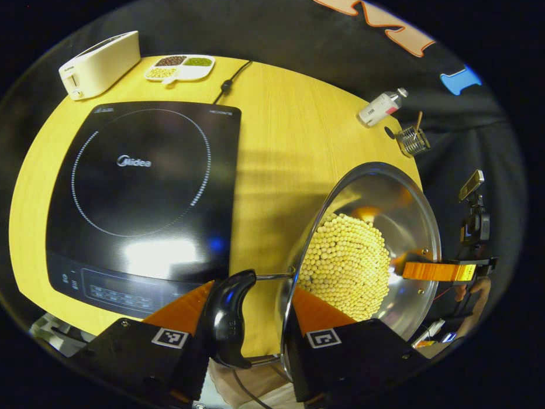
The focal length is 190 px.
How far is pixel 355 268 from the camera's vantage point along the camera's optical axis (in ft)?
0.68

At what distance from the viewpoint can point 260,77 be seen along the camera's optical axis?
367 millimetres

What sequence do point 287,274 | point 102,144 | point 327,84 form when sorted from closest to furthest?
point 287,274 < point 102,144 < point 327,84

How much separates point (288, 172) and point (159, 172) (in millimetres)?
205

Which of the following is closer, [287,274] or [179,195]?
[287,274]

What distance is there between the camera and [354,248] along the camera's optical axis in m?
0.21

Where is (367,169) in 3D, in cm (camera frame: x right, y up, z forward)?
(9.3, 3.8, 16.3)

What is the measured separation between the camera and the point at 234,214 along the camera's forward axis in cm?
26.2

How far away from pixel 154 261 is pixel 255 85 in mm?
442

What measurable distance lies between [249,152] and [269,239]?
0.537 ft

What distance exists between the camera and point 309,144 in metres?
0.35

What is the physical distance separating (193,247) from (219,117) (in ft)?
0.70

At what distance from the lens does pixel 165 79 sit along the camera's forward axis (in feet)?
0.86

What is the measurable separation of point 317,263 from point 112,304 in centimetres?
26.0

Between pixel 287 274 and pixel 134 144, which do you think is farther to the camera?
pixel 134 144

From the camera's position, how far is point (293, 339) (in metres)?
0.07

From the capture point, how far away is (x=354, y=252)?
214 mm

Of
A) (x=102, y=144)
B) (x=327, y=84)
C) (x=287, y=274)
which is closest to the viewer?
(x=287, y=274)

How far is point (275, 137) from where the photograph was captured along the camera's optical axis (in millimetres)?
327

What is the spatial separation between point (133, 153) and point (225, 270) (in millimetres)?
207

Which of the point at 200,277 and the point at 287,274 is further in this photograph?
the point at 200,277

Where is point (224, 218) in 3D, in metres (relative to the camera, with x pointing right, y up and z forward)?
(-0.056, -0.019, 0.214)

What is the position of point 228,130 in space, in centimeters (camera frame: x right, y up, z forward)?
(-6.1, 12.2, 24.6)
